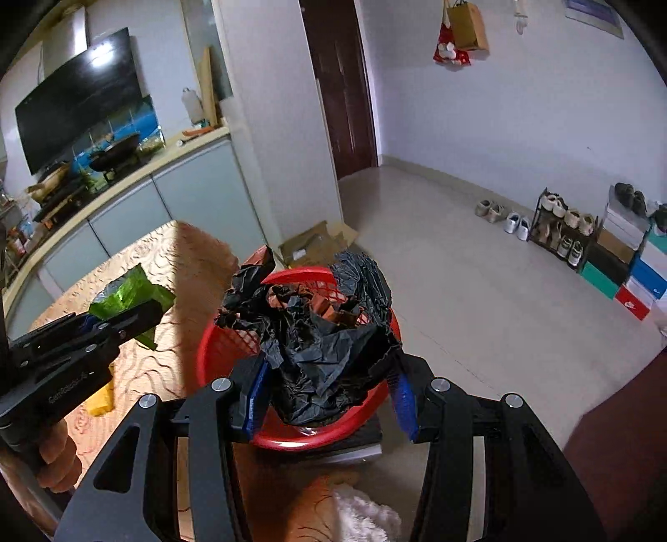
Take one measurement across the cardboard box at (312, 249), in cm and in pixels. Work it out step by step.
Real span: about 31.5 cm
Edges: (286, 264), (351, 228)
Span in pixels = sqrt((351 - 286)^2 + (264 - 228)^2) = 74 px
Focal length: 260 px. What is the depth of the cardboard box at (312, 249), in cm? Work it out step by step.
Distance from the camera = focal length * real span / span in pixels = 260 * 31.5 / 74 = 110.7 cm
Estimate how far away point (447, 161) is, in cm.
167.6
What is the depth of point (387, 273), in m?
1.209
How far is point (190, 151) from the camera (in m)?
0.873
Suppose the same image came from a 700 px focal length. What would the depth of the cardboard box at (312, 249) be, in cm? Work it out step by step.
Distance from the camera = focal length * real span / span in pixels = 700 * 31.5 / 74 = 298.0 cm
